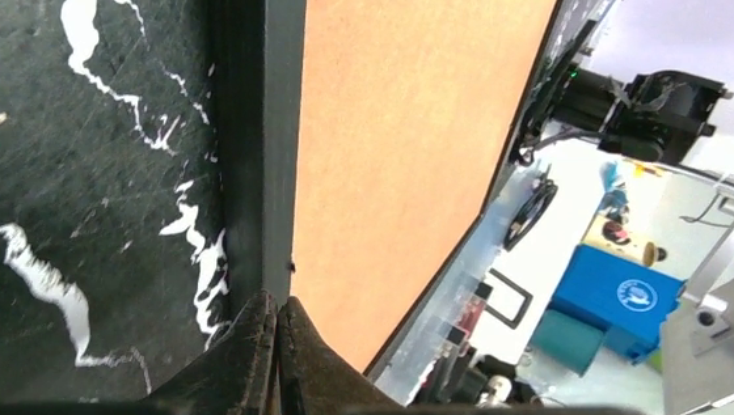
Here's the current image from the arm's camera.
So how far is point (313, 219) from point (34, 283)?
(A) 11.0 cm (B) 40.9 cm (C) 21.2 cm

(A)

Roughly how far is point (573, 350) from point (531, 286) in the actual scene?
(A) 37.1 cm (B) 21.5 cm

(A)

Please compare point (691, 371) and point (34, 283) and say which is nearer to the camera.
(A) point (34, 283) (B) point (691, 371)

(A)

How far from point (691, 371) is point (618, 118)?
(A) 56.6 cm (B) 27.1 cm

(A)

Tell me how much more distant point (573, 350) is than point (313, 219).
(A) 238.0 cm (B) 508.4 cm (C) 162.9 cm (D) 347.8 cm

(A)

